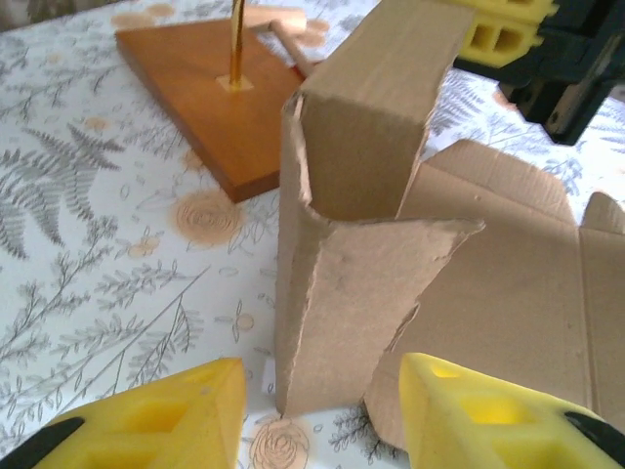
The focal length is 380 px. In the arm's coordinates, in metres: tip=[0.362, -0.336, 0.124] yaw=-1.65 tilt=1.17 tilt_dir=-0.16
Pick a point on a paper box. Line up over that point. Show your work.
Paper box: at (342, 294)
Spot straight below the gripper: (283, 459)
Error right in the picture ≈ 0.005 m
Error up in the picture ≈ 0.021 m
Picture right, in the arm's axes = (cos(yaw), sin(yaw)) = (cos(-1.65), sin(-1.65)) = (-0.079, -0.997)
Picture up, in the arm's axes = (-sin(yaw), cos(yaw)) = (0.997, -0.079)
Move = error right * picture right + error up * picture up = 0.005 * (-0.079, -0.997) + 0.021 * (0.997, -0.079) = (0.021, -0.007) m
Goal = tip + move = (0.362, -0.336) + (0.021, -0.007) = (0.383, -0.343) m
Length of the move = sqrt(0.021^2 + (-0.007)^2) = 0.022 m
Lined up before moving (within 0.02 m)? 0.022 >= 0.02, so no
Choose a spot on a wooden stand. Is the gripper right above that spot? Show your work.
Wooden stand: at (210, 93)
Spot straight below the gripper: (283, 459)
Error right in the picture ≈ -0.073 m
Error up in the picture ≈ 0.247 m
Picture right, in the arm's axes = (cos(yaw), sin(yaw)) = (cos(-1.65), sin(-1.65)) = (-0.079, -0.997)
Picture up, in the arm's axes = (-sin(yaw), cos(yaw)) = (0.997, -0.079)
Move = error right * picture right + error up * picture up = -0.073 * (-0.079, -0.997) + 0.247 * (0.997, -0.079) = (0.252, 0.053) m
Goal = tip + move = (0.362, -0.336) + (0.252, 0.053) = (0.614, -0.283) m
Length of the move = sqrt(0.252^2 + 0.053^2) = 0.258 m
Lined up (within 0.02 m)? 0.258 >= 0.02, so no
